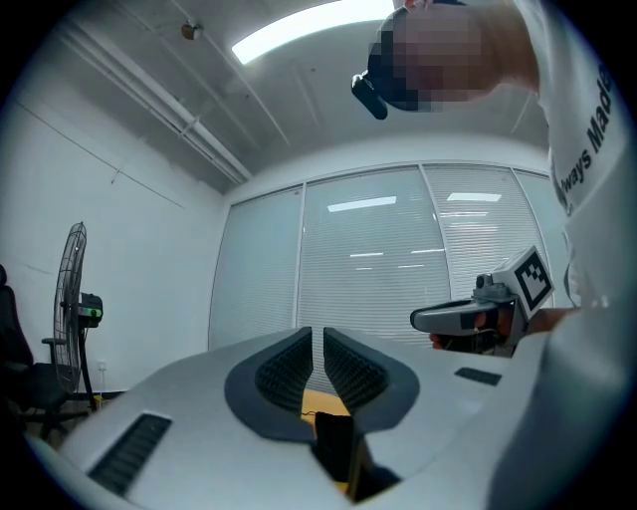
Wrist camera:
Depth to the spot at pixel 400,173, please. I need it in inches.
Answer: ~47.2 inches
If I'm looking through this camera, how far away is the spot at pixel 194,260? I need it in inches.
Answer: ~60.6 inches
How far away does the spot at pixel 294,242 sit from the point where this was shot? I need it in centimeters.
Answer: ~135.8 centimeters
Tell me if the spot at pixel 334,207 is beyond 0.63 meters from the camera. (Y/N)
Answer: Y
